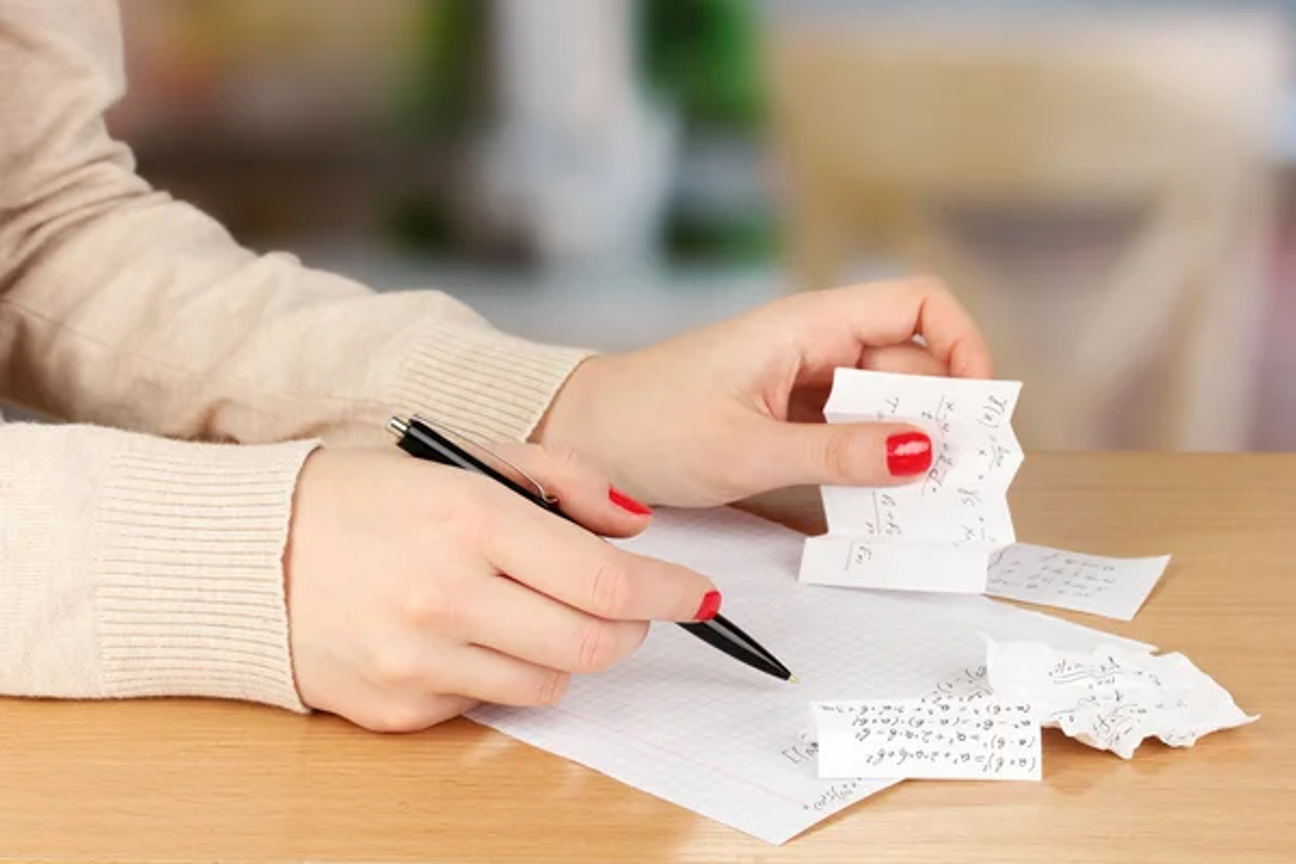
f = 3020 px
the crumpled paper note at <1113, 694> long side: 7.4 centimeters
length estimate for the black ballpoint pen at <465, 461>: 13.2 centimeters
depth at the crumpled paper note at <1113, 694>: 82.0 centimeters
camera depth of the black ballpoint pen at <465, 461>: 84.7 centimeters
